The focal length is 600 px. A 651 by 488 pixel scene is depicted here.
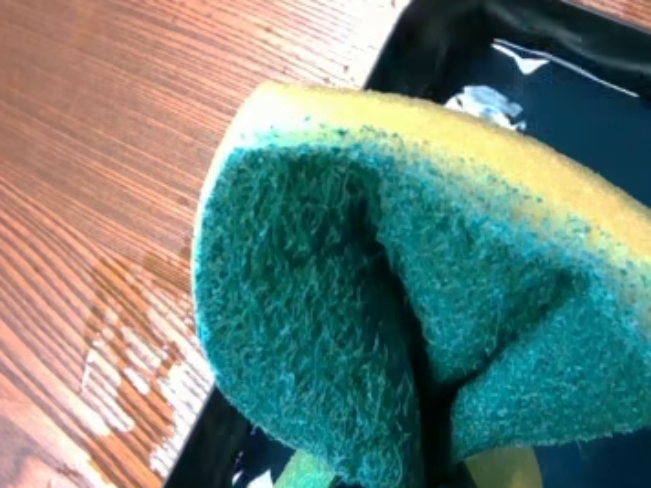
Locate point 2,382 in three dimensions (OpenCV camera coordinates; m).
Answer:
(-0.173, 0.076, 0.344)

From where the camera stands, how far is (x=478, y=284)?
6.9cm

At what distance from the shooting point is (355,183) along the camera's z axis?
68 millimetres

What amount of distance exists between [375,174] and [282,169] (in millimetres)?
10

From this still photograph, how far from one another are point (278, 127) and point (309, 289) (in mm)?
20

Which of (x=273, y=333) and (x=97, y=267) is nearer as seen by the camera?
(x=273, y=333)

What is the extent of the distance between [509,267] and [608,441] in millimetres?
156

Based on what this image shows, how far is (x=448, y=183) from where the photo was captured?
6.5cm

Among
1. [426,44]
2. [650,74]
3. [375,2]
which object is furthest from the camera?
[375,2]

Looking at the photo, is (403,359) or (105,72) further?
(105,72)

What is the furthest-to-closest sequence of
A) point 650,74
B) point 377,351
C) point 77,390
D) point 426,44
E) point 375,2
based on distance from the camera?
point 77,390 > point 375,2 > point 426,44 > point 650,74 > point 377,351

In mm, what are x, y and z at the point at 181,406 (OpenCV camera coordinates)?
(-65, 75, 282)

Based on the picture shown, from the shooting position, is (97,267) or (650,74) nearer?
(650,74)

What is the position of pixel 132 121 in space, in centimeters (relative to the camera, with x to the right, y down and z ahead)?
(-9.5, -6.1, 31.5)

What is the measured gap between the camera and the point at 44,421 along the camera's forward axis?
325 mm

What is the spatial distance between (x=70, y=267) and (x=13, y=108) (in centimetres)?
10.4

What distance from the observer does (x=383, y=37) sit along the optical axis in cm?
25.2

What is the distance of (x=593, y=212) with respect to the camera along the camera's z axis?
0.065m

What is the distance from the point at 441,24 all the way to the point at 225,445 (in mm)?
187

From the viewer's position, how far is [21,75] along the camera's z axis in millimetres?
360

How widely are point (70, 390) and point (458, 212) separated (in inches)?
11.82

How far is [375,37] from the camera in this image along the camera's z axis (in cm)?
25.3

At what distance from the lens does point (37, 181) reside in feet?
1.131
